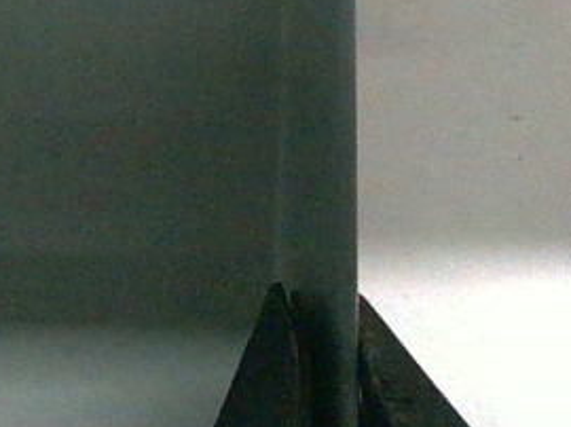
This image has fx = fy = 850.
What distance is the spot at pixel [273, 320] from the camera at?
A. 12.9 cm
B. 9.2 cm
B.

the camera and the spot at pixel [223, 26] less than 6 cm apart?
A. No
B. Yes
A.

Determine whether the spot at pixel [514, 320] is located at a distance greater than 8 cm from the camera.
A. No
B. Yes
B.

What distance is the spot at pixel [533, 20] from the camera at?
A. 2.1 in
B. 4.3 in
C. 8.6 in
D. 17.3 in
C.

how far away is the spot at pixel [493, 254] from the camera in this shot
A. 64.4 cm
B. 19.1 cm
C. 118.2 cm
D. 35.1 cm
B.

